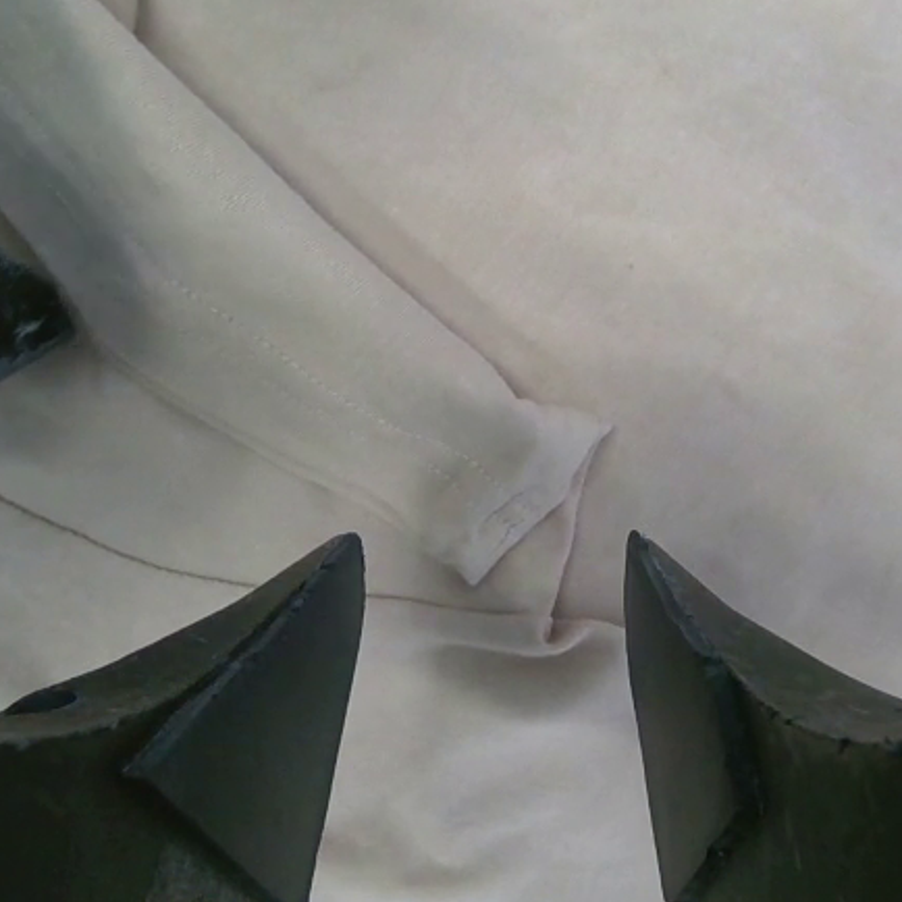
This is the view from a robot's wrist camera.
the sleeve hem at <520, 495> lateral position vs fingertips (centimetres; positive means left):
-0.5
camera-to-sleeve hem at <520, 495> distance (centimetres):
19.0
